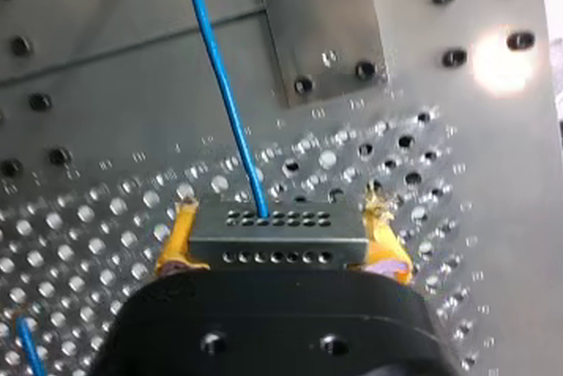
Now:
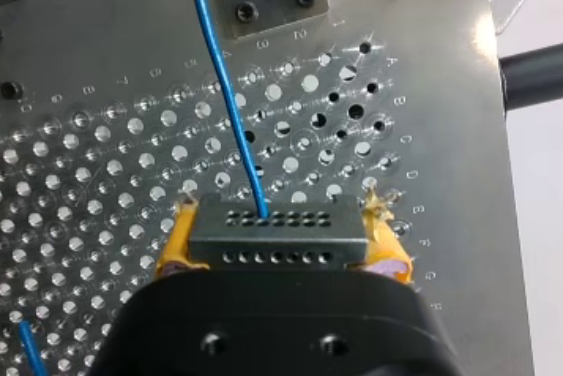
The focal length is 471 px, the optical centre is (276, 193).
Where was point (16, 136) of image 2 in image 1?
[61, 201]
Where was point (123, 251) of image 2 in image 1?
hidden
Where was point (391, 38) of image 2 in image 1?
[450, 108]
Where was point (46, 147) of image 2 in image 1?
[92, 212]
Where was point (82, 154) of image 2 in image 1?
[129, 218]
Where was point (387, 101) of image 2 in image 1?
[446, 170]
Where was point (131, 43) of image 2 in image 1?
[184, 111]
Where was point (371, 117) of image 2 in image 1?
[429, 184]
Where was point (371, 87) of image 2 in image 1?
[429, 155]
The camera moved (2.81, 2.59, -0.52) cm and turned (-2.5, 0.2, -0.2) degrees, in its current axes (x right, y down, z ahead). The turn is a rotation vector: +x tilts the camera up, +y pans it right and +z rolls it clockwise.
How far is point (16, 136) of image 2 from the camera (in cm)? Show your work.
Match in image 1: (61, 201)
Lens distortion: small
With the camera's turn undone = (61, 201) rotated by (2.5, -0.2, 0.2) degrees = (59, 180)
Shift in y = 180 − 136 = 44 px
Pixels from centre = 180 − 193 = -13 px
Depth = (focal length × move down − pixels from centre × move ahead) / shift = (471 × 2.59 − (-13) × (-0.52)) / 44 = (1219.89 − 6.76) / 44 = 1213.13 / 44 = 27.6 cm
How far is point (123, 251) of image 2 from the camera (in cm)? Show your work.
Match in image 1: hidden, so can't triangulate
Depth ≈ 29.1 cm
